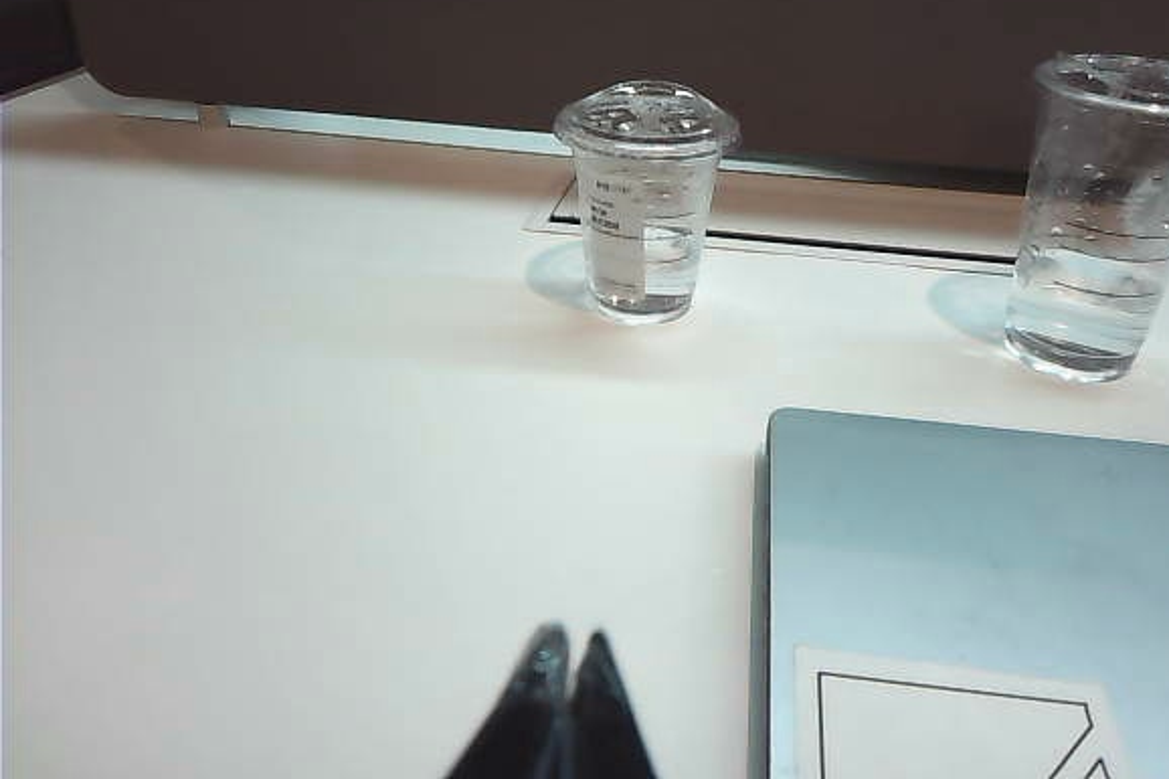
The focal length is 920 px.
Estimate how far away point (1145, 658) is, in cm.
28.4
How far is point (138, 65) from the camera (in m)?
0.754
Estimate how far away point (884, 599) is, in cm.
30.0
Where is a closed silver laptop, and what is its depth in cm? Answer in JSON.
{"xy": [1030, 595], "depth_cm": 30.5}
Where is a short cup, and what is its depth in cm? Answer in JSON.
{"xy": [644, 203], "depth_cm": 46.1}
